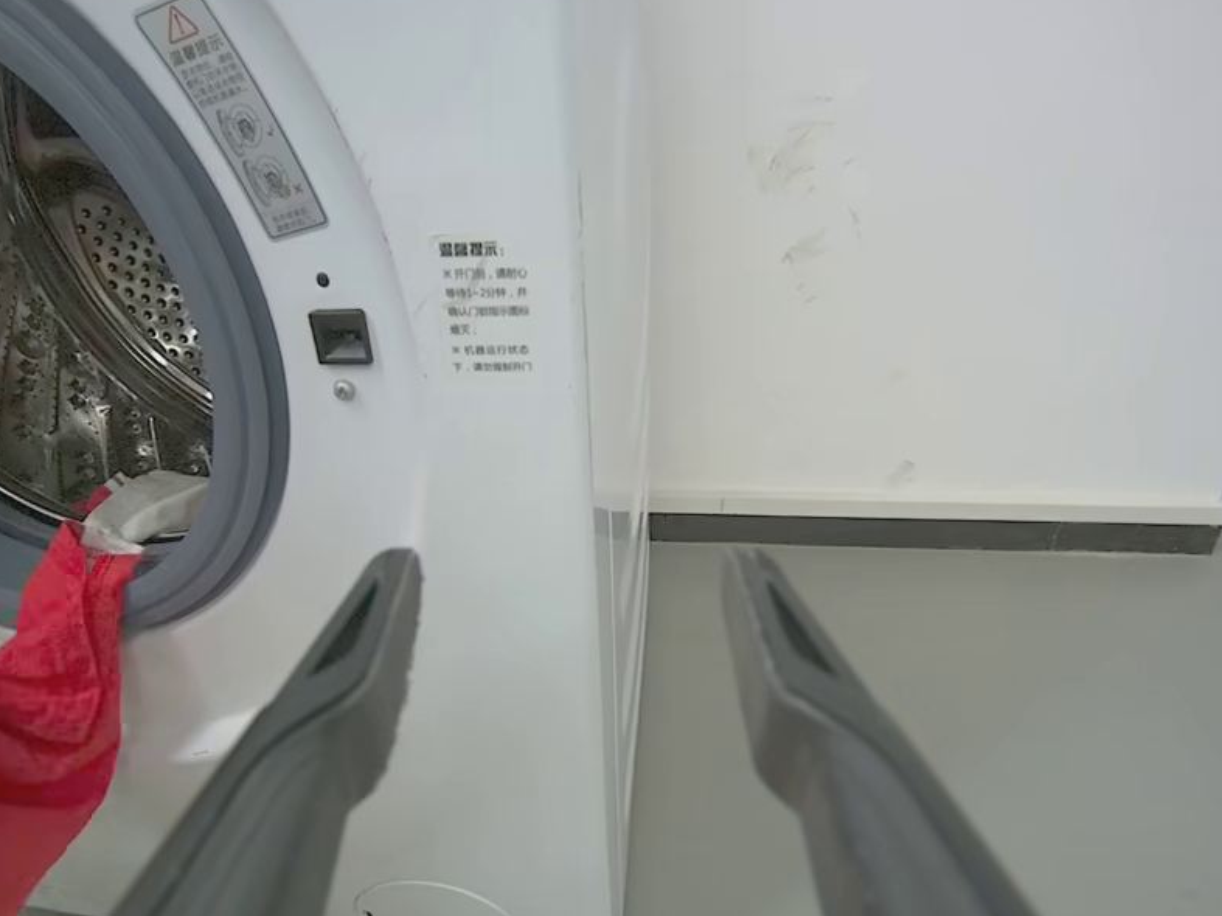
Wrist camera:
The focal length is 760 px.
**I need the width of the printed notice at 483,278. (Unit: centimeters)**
3.2 centimeters.

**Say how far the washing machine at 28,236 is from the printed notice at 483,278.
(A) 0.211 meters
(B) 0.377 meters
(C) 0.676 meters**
C

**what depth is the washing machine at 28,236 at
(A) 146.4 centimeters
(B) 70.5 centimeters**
B

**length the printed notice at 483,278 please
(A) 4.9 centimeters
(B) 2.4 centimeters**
A

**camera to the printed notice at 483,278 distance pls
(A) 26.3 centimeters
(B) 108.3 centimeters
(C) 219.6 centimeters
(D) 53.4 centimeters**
A

